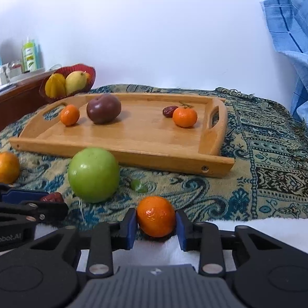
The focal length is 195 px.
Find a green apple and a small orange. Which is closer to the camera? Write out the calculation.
Green apple: at (93, 173), depth ≈ 18.1 cm
Small orange: at (156, 215), depth ≈ 13.2 cm
Compare the depths: 13.2 < 18.1
Closer: small orange
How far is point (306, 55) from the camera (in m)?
0.36
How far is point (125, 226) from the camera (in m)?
0.10
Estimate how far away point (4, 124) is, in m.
0.50
